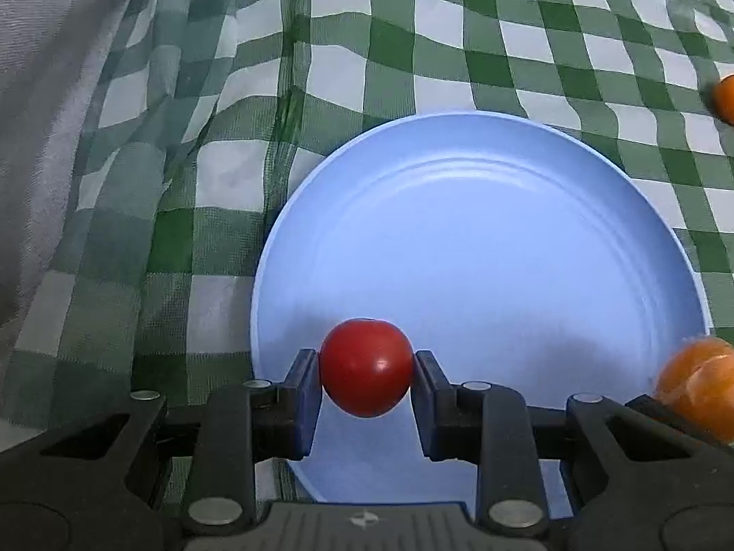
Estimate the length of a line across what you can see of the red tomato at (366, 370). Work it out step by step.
Actual size ~ 2.9 cm
Opposite edges: (366, 318), (366, 417)
Size in the image = 417 - 318 = 99 px
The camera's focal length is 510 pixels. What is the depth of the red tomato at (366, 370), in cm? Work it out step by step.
Distance from the camera = focal length * actual size / size in the image = 510 * 2.9 / 99 = 14.9 cm
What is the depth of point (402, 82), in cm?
25.7
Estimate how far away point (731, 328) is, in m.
0.22
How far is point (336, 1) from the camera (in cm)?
26.7
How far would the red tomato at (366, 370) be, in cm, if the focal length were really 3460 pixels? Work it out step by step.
Distance from the camera = focal length * actual size / size in the image = 3460 * 2.9 / 99 = 101.4 cm
